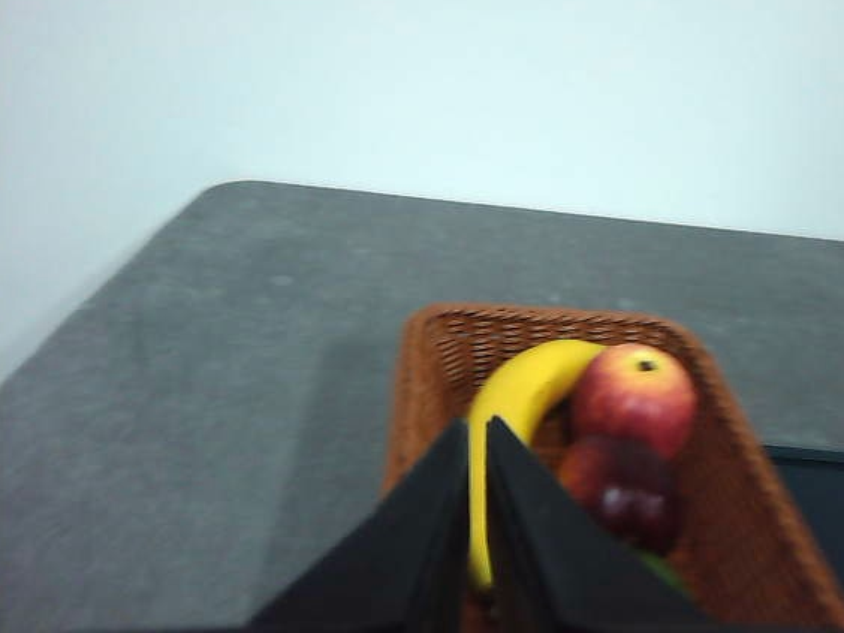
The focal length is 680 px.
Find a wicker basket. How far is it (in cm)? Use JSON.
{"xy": [751, 564], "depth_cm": 32.1}
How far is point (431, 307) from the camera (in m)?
0.443
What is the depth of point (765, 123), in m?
0.720
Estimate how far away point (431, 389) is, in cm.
40.3
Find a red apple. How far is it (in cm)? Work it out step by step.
Position in the image: (635, 392)
Edge pixels: (578, 383), (693, 410)
Size in pixels = √((693 − 578)² + (410 − 383)²) = 118 px
Real size ≈ 6.5 cm
Distance = focal length × real size / size in pixels = 680 × 6.5 / 118 = 37.5 cm
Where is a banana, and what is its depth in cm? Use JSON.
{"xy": [531, 382], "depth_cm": 40.2}
